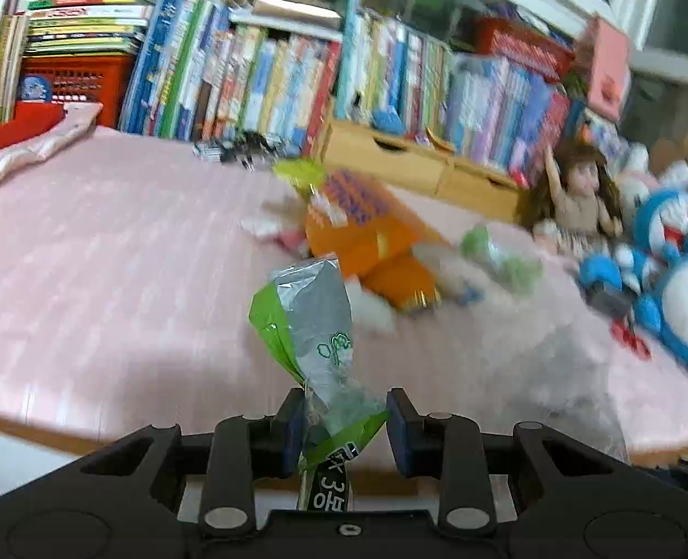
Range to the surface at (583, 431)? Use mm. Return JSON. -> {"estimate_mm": 269}
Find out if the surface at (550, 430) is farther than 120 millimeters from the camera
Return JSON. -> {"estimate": false}
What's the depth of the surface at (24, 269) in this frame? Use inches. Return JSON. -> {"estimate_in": 9.4}
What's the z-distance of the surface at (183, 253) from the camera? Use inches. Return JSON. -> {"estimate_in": 12.8}
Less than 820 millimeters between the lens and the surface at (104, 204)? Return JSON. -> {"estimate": true}
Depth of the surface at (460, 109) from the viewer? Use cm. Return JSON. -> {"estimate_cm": 73.3}
